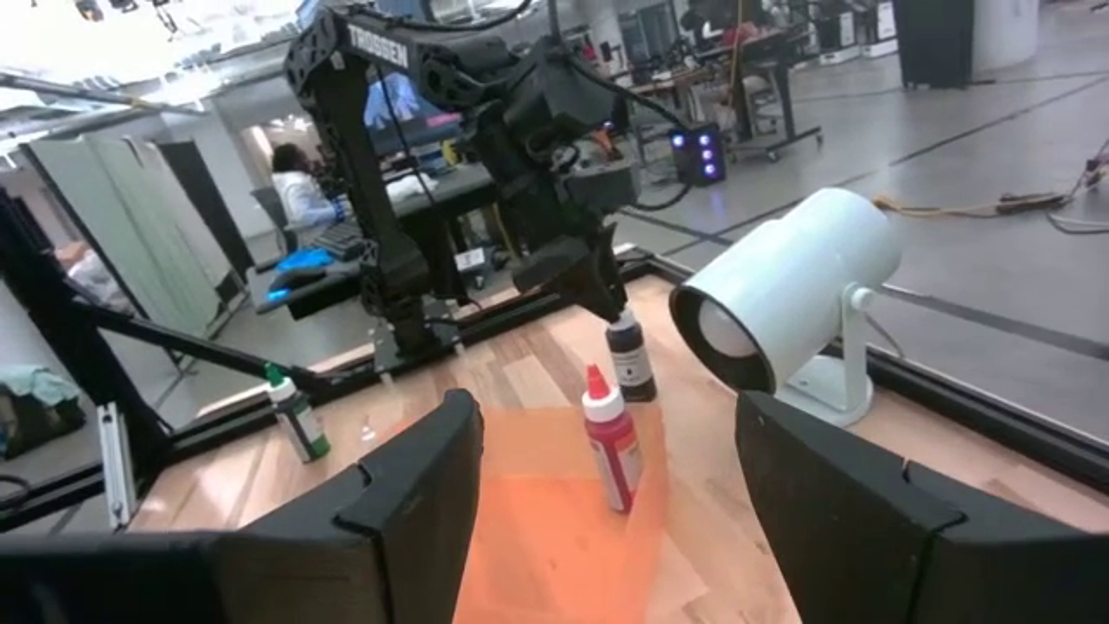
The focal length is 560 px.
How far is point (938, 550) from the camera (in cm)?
5.7
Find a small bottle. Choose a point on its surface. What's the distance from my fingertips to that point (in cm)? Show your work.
Where the fingertips would meet: pixel (610, 411), depth ≈ 10.9 cm
Small bottle: pixel (610, 425), depth ≈ 39.3 cm
Ahead = object depth - fingertip depth = 39.3 - 10.9 = 28.4 cm
Right of the fingertips ≈ 2.8 cm
Down from the fingertips ≈ 5.9 cm
Distance = sqrt(ahead^2 + right^2 + down^2) = sqrt(28.4^2 + 2.8^2 + 5.9^2) = 29.1 cm
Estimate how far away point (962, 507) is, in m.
0.062
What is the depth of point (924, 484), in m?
0.068
